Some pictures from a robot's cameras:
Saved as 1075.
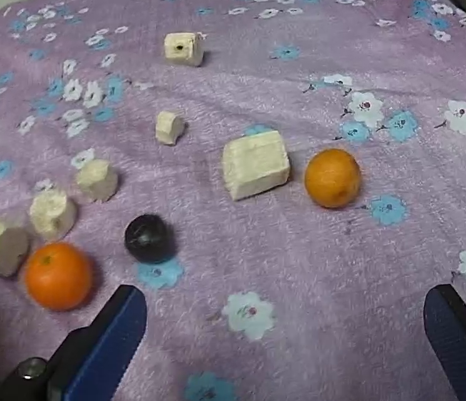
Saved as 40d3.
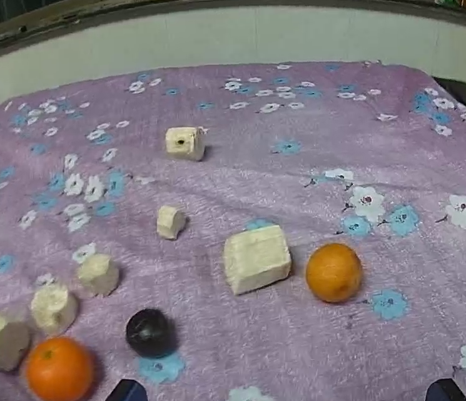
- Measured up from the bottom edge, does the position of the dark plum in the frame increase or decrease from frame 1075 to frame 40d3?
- Decrease
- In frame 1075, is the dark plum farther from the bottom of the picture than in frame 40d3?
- Yes
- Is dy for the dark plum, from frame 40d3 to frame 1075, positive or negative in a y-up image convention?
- Positive
